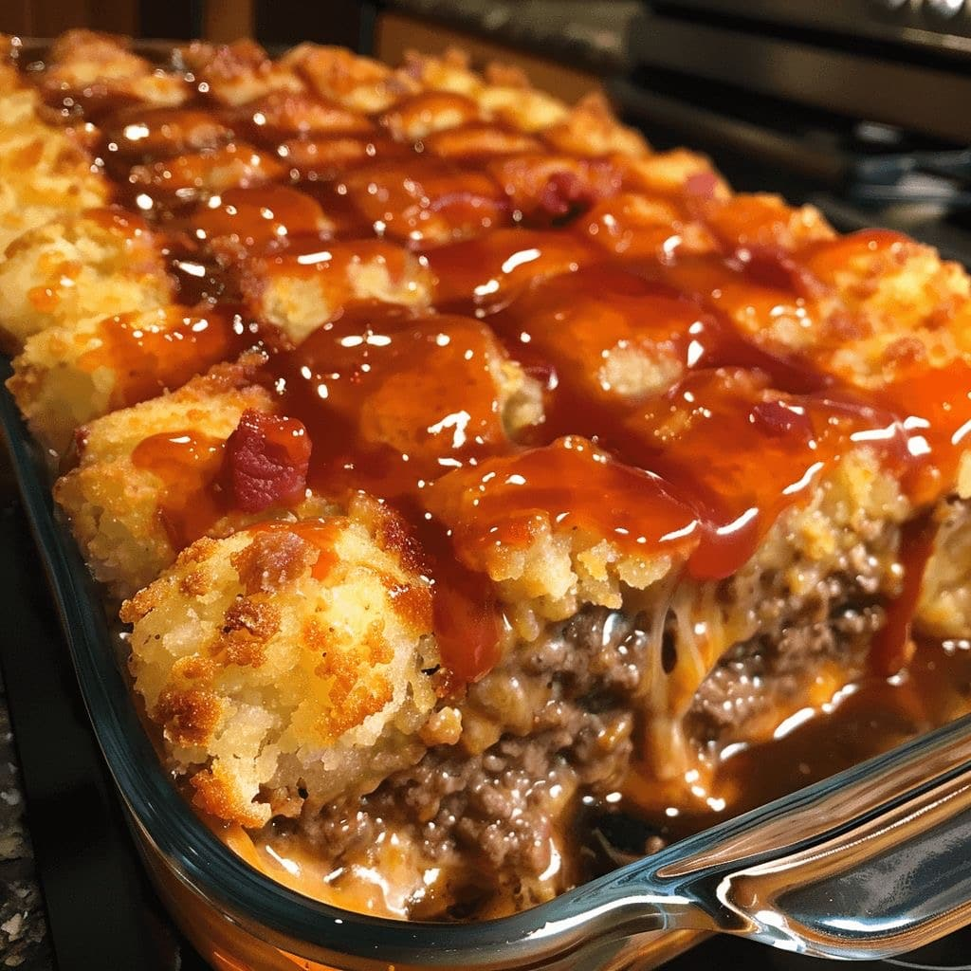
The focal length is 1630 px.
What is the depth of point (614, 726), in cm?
24.9
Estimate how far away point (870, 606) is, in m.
0.277
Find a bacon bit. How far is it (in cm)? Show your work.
Location: (266, 461)
Edge pixels: (255, 512), (276, 415)
Apparent span = √((276 − 255)² + (512 − 415)²) = 99 px
Physical span ≈ 1.4 cm
Depth = focal length × physical span / apparent span = 1630 × 1.4 / 99 = 23.1 cm
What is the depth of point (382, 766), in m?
0.228
